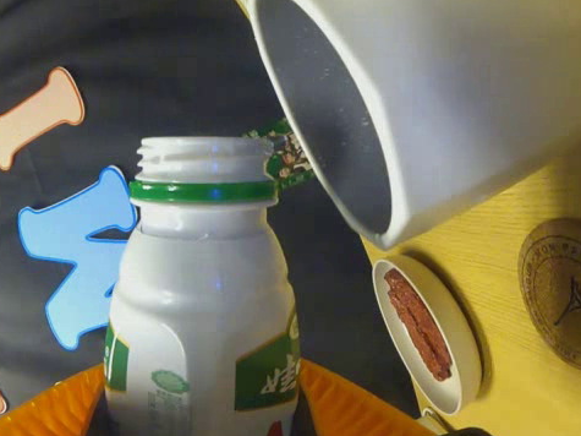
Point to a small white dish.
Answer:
(429, 332)

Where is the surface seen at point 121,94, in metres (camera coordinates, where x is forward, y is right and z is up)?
(0.712, -0.328, 0.283)

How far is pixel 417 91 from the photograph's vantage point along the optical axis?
0.065 meters

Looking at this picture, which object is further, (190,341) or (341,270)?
(341,270)

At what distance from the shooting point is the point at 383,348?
70.3 cm

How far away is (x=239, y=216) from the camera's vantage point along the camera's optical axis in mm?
97

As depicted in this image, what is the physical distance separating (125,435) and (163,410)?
23 mm

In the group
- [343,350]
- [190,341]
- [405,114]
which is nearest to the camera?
[405,114]

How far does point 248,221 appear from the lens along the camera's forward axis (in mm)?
100

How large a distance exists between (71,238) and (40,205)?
0.110 metres

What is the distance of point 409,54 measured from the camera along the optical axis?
0.208ft

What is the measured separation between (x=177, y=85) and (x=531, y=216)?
697 millimetres

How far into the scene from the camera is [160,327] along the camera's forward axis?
0.295ft

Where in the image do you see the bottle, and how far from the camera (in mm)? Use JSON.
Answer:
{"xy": [201, 357], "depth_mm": 90}

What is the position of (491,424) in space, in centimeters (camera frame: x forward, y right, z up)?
(30.4, 20.8, -22.6)

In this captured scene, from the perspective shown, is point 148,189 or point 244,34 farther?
point 244,34

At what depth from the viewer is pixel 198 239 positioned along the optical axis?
0.094 m

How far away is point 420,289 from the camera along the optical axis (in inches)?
12.39

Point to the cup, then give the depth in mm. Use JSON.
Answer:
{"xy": [454, 75], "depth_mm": 65}
